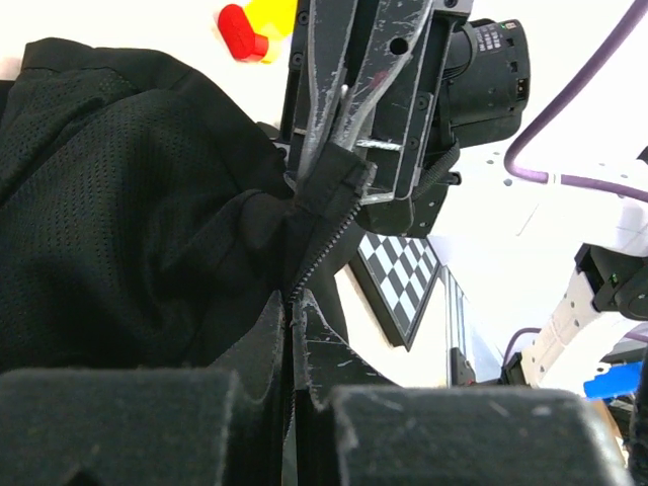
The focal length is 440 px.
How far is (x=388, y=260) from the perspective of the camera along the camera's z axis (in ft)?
1.980

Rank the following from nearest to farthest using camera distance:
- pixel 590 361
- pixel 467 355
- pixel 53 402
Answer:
pixel 53 402 → pixel 590 361 → pixel 467 355

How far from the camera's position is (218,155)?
235 millimetres

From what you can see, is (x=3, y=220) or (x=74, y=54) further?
(x=74, y=54)

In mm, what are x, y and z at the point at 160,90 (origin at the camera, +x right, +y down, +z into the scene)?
(-88, -82, 229)

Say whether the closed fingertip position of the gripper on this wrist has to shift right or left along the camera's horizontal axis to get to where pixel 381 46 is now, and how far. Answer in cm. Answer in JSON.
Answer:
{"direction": "right", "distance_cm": 3.4}

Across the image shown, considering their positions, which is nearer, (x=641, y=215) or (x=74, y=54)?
(x=74, y=54)

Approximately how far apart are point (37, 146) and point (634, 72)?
78.4 centimetres

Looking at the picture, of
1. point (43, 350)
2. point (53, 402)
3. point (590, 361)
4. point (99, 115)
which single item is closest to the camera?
point (53, 402)

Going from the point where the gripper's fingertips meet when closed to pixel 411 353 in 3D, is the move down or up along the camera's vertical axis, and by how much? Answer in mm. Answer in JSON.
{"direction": "down", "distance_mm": 128}

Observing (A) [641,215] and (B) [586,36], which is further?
(B) [586,36]

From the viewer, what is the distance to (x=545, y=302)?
92.2 cm

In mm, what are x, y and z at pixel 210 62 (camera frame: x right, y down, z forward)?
(-124, -196, 465)

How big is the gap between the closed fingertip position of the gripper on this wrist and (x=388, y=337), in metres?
0.423

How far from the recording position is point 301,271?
138 mm

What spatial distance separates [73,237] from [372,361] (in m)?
0.372

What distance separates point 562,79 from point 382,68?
65.4 cm

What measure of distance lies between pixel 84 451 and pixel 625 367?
0.630m

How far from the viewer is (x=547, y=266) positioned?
88.0cm

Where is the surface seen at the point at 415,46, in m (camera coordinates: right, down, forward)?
(0.040, -0.088, 0.197)

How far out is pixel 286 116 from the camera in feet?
0.748

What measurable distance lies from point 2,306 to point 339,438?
0.211 metres

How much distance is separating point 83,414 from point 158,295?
18.5 cm

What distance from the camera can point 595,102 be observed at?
704 millimetres

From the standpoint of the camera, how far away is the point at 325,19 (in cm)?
18.3

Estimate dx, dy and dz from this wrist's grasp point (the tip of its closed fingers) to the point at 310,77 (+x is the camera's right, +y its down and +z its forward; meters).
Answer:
(0.005, -0.085, 0.025)

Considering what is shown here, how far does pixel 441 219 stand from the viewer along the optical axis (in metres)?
0.350
